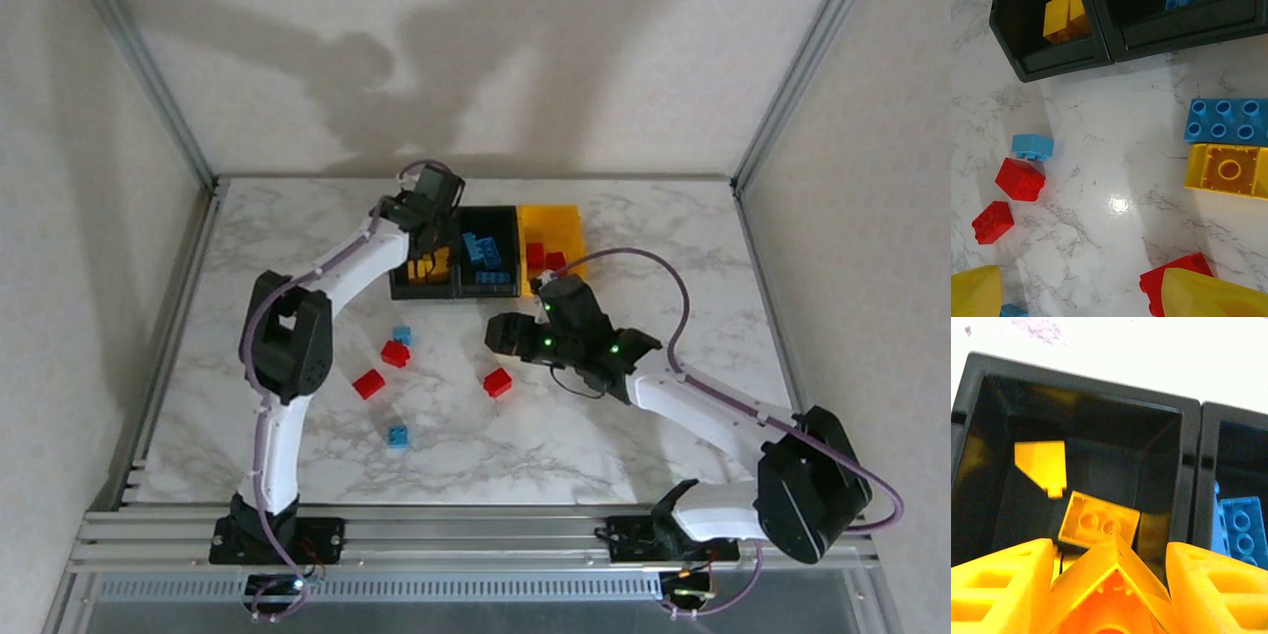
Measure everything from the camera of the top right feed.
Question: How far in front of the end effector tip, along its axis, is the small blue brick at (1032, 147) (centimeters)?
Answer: 20cm

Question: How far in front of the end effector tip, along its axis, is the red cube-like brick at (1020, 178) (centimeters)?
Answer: 19cm

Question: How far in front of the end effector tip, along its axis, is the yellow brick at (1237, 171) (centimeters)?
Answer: 9cm

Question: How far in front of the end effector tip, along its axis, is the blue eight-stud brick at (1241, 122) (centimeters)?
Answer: 11cm

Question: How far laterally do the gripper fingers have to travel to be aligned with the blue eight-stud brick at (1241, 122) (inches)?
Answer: 4in right

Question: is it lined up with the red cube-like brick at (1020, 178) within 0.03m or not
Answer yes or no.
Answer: No

